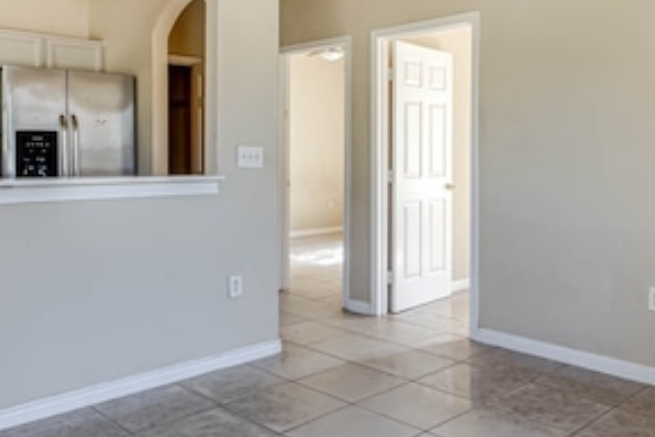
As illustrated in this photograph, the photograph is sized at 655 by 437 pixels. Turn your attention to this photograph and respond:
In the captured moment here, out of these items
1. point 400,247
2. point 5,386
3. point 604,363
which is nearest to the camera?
point 5,386

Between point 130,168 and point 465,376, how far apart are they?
283 cm

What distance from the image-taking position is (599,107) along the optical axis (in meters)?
3.27

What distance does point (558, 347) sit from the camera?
3.59 metres

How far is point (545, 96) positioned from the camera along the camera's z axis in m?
3.49

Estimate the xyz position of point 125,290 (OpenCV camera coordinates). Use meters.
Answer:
(-0.99, 0.34, 3.14)

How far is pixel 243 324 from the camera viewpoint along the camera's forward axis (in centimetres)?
360

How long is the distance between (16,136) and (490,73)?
3099 mm

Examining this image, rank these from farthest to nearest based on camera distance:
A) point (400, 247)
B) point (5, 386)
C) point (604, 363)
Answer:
point (400, 247), point (604, 363), point (5, 386)

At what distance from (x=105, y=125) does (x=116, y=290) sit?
182 cm

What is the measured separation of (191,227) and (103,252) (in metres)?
0.47

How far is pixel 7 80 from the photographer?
4.07m

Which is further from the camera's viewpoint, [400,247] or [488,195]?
[400,247]

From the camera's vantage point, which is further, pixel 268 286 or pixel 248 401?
pixel 268 286

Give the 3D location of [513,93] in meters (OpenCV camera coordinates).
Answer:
(1.12, -0.76, 3.63)

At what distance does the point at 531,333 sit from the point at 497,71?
5.20ft

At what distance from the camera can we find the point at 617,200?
128 inches

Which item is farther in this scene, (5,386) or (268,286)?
(268,286)

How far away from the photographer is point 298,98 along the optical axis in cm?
821

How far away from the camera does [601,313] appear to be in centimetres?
338

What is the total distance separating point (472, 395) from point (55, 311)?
2.01 m

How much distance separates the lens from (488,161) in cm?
380

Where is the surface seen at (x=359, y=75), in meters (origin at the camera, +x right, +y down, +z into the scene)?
(0.24, -1.07, 4.48)
